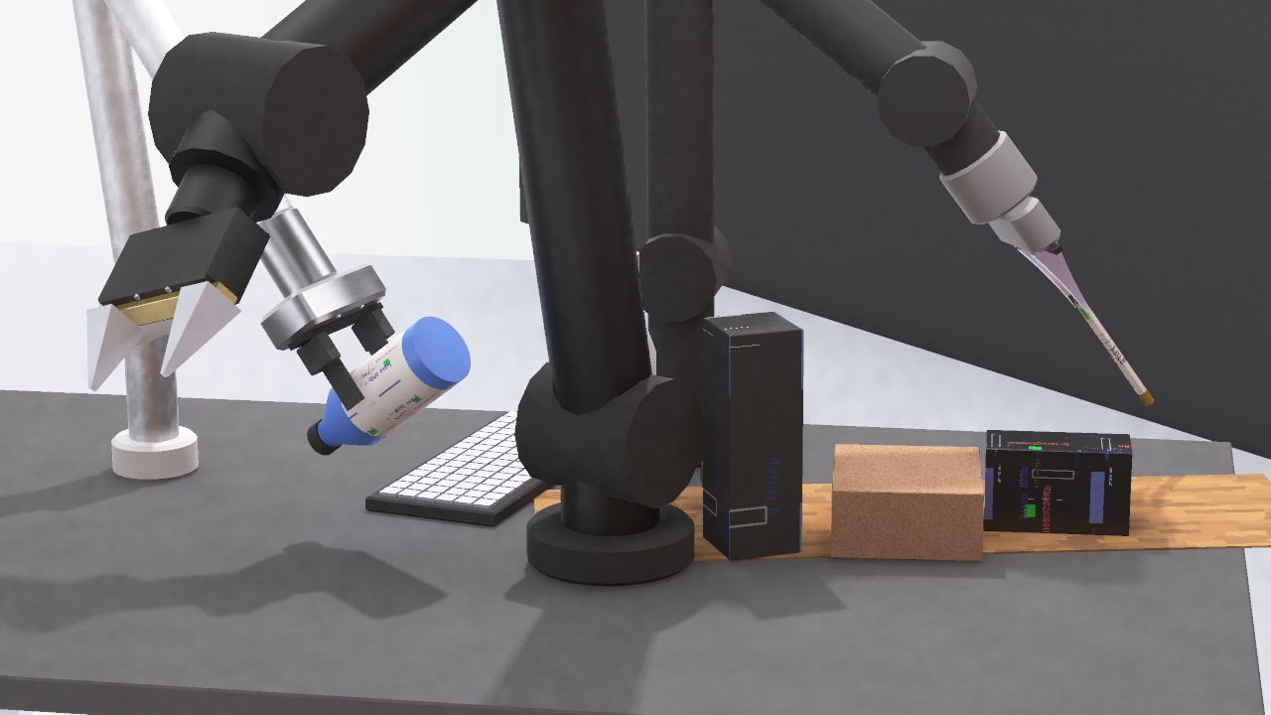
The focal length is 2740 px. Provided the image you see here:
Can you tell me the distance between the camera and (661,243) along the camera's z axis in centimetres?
256.5

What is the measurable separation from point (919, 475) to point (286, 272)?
1.890 feet

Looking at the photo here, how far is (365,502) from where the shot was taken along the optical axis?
8.174 ft

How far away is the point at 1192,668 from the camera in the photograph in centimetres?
210.7

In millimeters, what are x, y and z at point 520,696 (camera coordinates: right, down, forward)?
(-86, 255, 2061)

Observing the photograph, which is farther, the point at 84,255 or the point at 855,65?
the point at 84,255

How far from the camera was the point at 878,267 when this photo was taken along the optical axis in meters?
6.45

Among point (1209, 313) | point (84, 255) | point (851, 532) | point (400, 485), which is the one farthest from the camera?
point (84, 255)

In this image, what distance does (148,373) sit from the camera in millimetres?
2569

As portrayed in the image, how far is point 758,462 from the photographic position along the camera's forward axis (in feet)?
7.66

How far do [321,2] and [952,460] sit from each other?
0.74 metres

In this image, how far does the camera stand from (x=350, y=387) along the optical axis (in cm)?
234.3

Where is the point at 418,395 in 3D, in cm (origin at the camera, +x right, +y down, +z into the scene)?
(-18.4, 3.2, 232.3)

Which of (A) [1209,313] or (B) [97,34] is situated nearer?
(B) [97,34]

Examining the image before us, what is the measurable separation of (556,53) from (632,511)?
405 mm

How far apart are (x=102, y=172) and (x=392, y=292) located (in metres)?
4.39

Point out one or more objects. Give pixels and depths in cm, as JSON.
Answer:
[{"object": "keyboard", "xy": [465, 481], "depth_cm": 252.3}, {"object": "bottle", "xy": [394, 385], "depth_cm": 232.1}]

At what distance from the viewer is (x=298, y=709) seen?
6.794 feet
